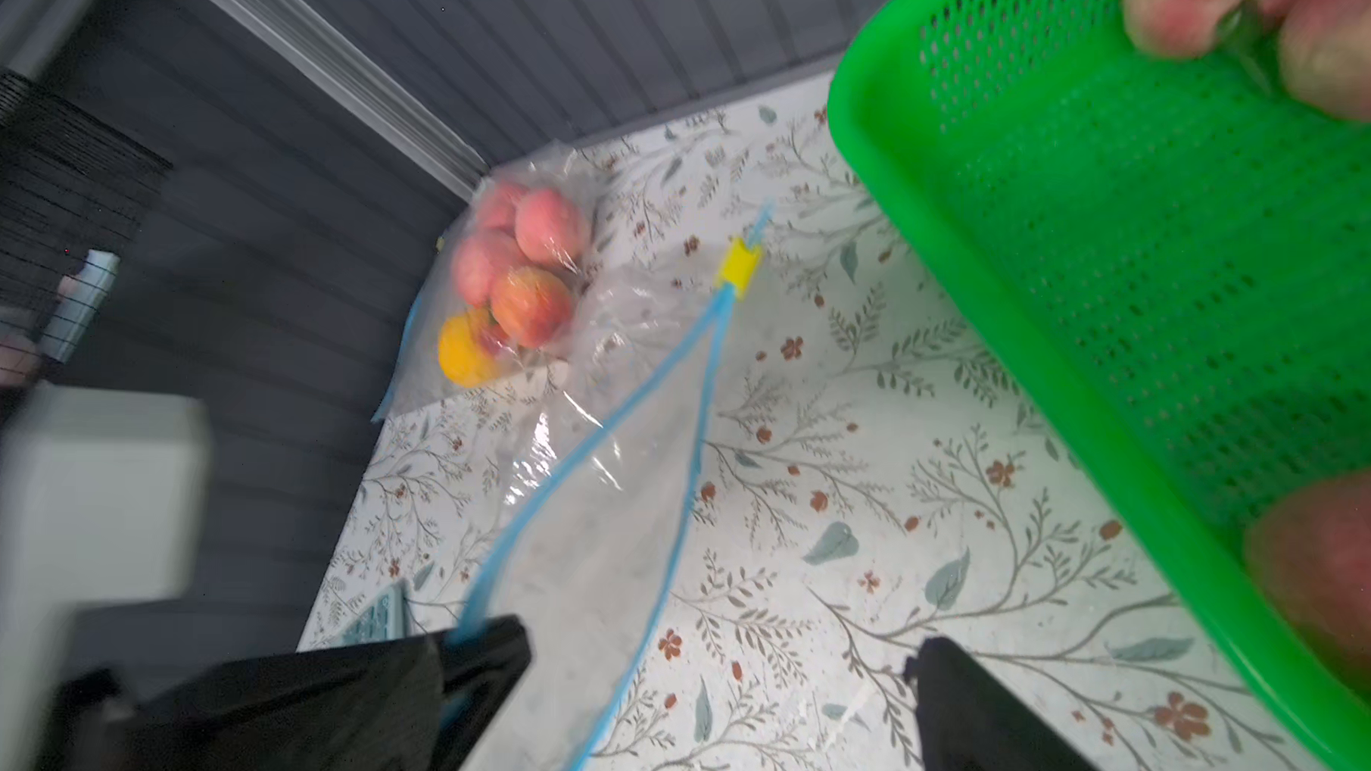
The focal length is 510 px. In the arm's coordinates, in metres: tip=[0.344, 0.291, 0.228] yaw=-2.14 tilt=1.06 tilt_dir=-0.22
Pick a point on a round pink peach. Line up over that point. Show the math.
Round pink peach: pixel (552, 229)
Spot straight below the gripper: (907, 669)
Gap right in the image: about -0.234 m
Gap up in the image: about 0.330 m
Image right, in the arm's axes = (cos(yaw), sin(yaw)) = (cos(-2.14), sin(-2.14)) = (-0.539, -0.842)
Image up, in the arm's axes = (-sin(yaw), cos(yaw)) = (0.842, -0.539)
Move = gap right * image right + gap up * image up = -0.234 * (-0.539, -0.842) + 0.330 * (0.842, -0.539) = (0.404, 0.019) m
Target = tip + move = (0.344, 0.291) + (0.404, 0.019) = (0.748, 0.310) m
Length of the move = sqrt(0.404^2 + 0.019^2) = 0.404 m
Lined up before the move (within 0.02 m)? 0.404 >= 0.02, so no
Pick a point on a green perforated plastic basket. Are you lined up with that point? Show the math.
Green perforated plastic basket: pixel (1178, 242)
Spot straight below the gripper: (907, 669)
Gap right in the image: about 0.165 m
Gap up in the image: about 0.177 m
Image right, in the arm's axes = (cos(yaw), sin(yaw)) = (cos(-2.14), sin(-2.14)) = (-0.539, -0.842)
Image up, in the arm's axes = (-sin(yaw), cos(yaw)) = (0.842, -0.539)
Move = gap right * image right + gap up * image up = 0.165 * (-0.539, -0.842) + 0.177 * (0.842, -0.539) = (0.060, -0.234) m
Target = tip + move = (0.344, 0.291) + (0.060, -0.234) = (0.404, 0.057) m
Length of the move = sqrt(0.060^2 + (-0.234)^2) = 0.242 m
Lined up (within 0.02 m)? 0.242 >= 0.02, so no
